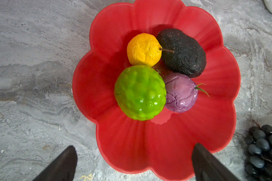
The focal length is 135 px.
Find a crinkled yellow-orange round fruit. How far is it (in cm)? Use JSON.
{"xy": [143, 47], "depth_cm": 19.1}
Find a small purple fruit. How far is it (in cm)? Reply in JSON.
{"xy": [180, 92], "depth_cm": 19.0}
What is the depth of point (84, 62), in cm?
17.0
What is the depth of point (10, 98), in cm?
18.8
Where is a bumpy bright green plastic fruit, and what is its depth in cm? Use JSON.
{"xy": [140, 92], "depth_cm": 16.0}
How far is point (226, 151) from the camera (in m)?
0.260
